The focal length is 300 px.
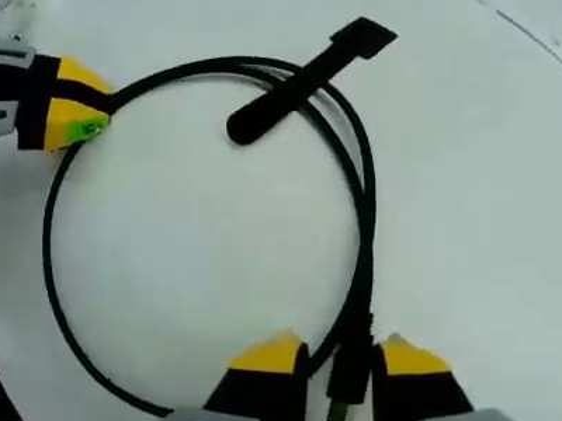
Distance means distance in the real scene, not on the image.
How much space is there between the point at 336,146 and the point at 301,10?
5.25 inches

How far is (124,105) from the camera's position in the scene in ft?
0.574

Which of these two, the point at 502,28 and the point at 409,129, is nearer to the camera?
the point at 409,129

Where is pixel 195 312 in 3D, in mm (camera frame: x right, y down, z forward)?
(-42, 48, 133)

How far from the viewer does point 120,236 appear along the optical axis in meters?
0.147

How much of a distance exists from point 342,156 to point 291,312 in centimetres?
8.2

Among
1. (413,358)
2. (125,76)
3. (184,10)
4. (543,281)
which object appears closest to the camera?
(413,358)

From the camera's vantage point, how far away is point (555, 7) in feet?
0.733

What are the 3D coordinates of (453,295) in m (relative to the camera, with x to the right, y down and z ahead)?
(0.084, 0.044, 0.126)

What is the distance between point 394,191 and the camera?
14.5cm

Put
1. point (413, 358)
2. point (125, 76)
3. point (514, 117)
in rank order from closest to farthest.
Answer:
1. point (413, 358)
2. point (514, 117)
3. point (125, 76)

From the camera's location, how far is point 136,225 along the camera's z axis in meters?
0.148

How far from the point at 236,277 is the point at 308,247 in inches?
1.45

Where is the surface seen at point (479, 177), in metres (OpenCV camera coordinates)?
(0.115, -0.019, 0.144)

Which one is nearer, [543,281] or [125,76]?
[543,281]

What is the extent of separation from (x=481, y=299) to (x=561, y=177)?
0.121 metres

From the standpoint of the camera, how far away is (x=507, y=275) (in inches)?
4.92

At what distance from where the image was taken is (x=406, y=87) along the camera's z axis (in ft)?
0.546

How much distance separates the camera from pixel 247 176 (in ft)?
0.500

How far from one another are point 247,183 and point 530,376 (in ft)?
0.647

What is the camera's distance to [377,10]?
0.195 m

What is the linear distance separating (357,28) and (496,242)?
178mm

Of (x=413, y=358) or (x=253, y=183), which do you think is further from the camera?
(x=253, y=183)
